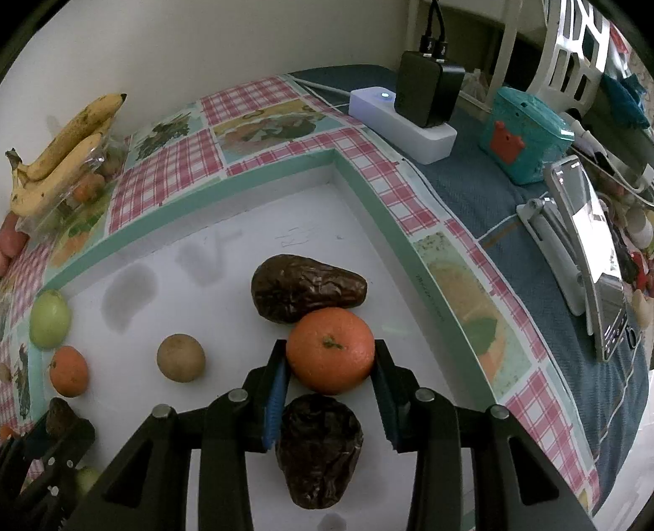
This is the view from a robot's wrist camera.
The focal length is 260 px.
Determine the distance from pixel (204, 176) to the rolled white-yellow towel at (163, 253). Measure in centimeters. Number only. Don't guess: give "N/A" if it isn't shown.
N/A

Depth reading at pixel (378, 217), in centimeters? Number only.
14.6

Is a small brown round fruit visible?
yep

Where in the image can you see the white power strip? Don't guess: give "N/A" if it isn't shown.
(402, 124)

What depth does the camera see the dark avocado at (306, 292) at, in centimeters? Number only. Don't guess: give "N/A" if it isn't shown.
11.5

